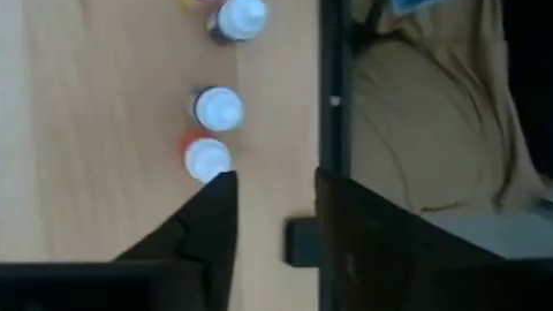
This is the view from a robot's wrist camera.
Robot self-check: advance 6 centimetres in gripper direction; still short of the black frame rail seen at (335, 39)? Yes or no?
yes
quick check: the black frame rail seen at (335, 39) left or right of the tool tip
right
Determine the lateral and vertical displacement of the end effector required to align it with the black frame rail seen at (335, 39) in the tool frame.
right by 4.1 centimetres, up by 2.4 centimetres
